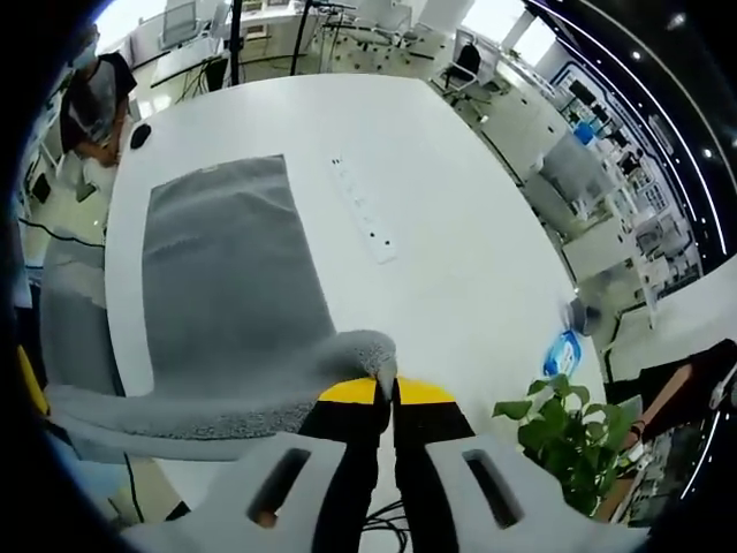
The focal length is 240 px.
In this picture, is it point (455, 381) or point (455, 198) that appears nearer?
point (455, 381)

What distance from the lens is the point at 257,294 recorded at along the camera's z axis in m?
0.36

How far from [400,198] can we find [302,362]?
38.5 centimetres

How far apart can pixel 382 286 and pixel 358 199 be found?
18.7 cm

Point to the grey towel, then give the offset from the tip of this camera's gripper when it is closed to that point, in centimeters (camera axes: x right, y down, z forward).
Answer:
(223, 287), offset (-26.6, -2.3, 21.6)

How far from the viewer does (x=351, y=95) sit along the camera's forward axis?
2.111 feet

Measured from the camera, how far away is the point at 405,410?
0.261 ft

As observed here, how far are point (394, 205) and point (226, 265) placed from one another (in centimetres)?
35.5

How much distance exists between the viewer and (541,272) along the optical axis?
593 mm

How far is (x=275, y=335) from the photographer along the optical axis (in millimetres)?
344

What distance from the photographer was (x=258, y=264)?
0.38m

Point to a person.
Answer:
(95, 98)

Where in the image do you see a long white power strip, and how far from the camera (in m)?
(365,210), 0.482 m

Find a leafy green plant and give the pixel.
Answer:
(567, 432)

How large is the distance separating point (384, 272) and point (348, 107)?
0.52 meters

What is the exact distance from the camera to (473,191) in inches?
24.25

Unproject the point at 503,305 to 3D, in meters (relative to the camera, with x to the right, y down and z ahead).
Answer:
(0.290, 0.088, 0.502)

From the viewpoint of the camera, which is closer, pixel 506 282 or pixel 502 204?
pixel 506 282

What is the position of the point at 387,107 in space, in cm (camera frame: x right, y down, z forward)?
(3.1, -51.7, 66.4)

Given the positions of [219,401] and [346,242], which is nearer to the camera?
[219,401]

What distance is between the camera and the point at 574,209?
1.56 m
